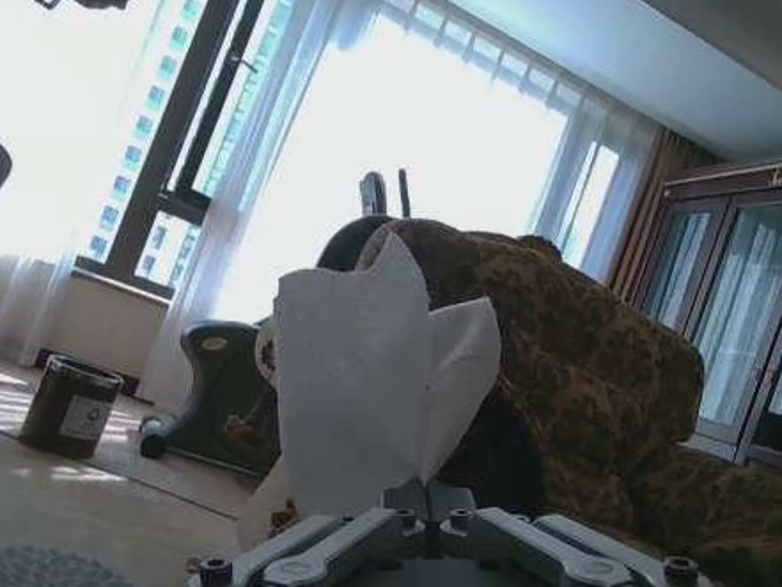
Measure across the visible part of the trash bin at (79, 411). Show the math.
True size: about 20.5 cm
Edge pixels: (36, 395), (105, 422)
Apparent size = sqrt((105 - 36)^2 + (422 - 395)^2) = 74 px
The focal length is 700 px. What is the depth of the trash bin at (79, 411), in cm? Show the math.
Depth = focal length * true size / apparent size = 700 * 20.5 / 74 = 193.9 cm
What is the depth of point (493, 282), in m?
1.556
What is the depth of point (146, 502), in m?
1.887
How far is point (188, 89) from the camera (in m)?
3.188
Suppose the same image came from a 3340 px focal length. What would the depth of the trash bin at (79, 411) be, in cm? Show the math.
Depth = focal length * true size / apparent size = 3340 * 20.5 / 74 = 925.3 cm
